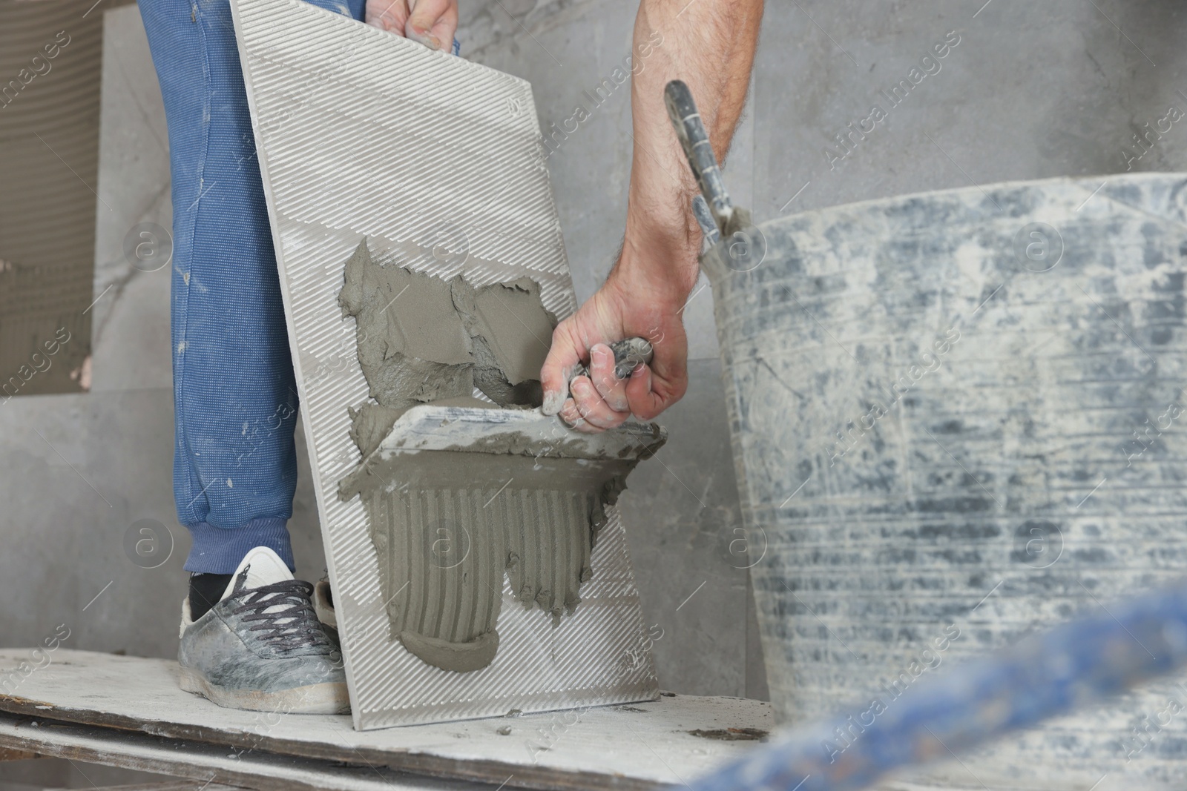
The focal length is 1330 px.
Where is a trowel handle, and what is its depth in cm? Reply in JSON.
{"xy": [698, 153], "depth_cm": 105.9}
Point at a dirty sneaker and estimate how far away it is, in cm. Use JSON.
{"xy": [262, 646], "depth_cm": 129.0}
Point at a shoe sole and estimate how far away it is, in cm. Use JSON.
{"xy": [271, 700], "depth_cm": 127.6}
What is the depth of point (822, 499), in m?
1.028
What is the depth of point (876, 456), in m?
1.005
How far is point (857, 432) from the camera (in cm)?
101.0
